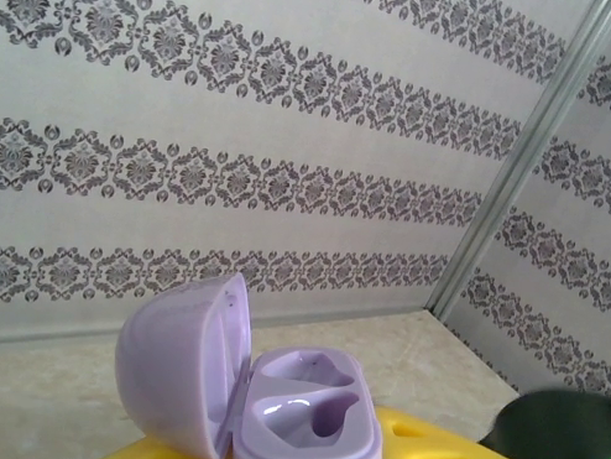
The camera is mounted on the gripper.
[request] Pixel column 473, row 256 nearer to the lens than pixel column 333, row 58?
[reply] No.
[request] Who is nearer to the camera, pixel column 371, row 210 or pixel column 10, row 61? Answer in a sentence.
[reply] Checking pixel column 371, row 210 against pixel column 10, row 61, the one with less depth is pixel column 10, row 61.
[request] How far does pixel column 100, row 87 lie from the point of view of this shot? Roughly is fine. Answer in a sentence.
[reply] Relative to the camera, pixel column 100, row 87 sits at a depth of 46 cm.
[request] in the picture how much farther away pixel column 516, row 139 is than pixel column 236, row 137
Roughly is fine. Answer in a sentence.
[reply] Seen from the camera, pixel column 516, row 139 lies further off than pixel column 236, row 137 by about 29 cm.
